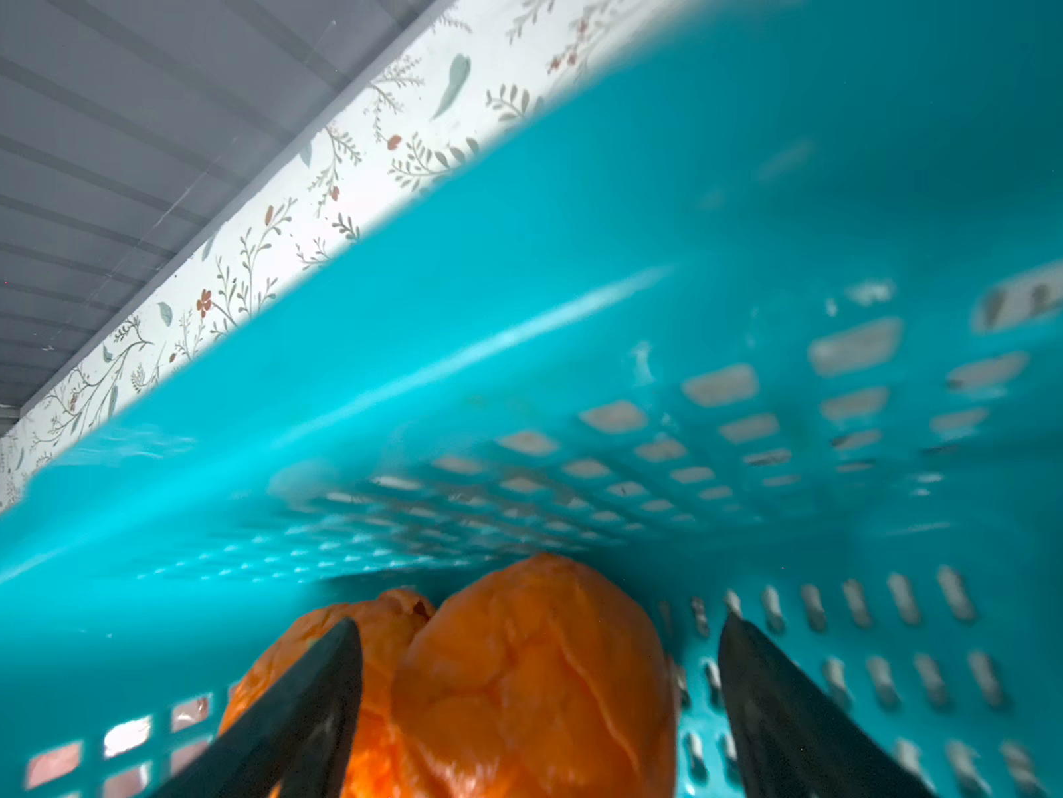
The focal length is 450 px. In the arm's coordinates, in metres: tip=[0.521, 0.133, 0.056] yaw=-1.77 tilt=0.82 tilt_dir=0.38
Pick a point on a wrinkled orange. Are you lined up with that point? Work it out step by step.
Wrinkled orange: pixel (529, 677)
Spot straight below the gripper: (551, 647)
Gap right in the picture ≈ 0.002 m
Gap up in the picture ≈ -0.002 m
Picture right, in the arm's axes = (cos(yaw), sin(yaw)) = (cos(-1.77), sin(-1.77)) = (-0.198, -0.980)
Picture up, in the arm's axes = (-sin(yaw), cos(yaw)) = (0.980, -0.198)
Move = gap right · picture right + gap up · picture up = 0.002 · (-0.198, -0.980) + (-0.002) · (0.980, -0.198) = (-0.002, -0.002) m
Target = tip + move = (0.521, 0.133) + (-0.002, -0.002) = (0.519, 0.131) m
Length of the move = √((-0.002)² + (-0.002)²) = 0.003 m
Lined up (within 0.02 m)? 0.003 < 0.02, so yes
